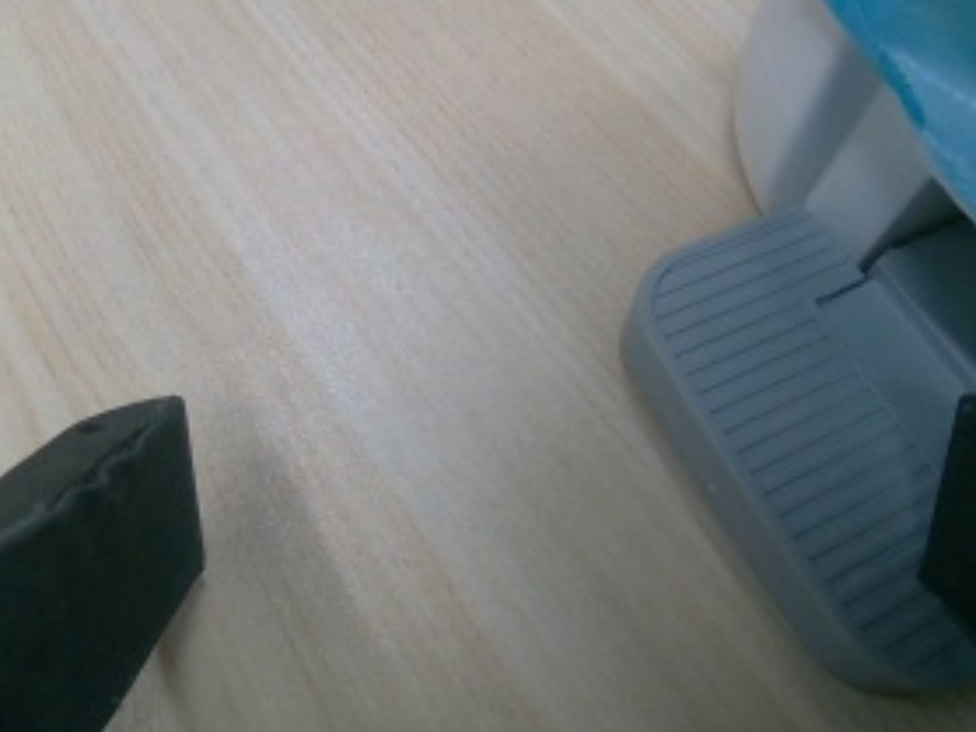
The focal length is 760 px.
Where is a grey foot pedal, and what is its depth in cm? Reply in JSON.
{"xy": [774, 348], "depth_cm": 10.7}
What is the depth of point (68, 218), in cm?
12.1
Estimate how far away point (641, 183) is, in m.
0.138
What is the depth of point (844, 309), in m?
0.109
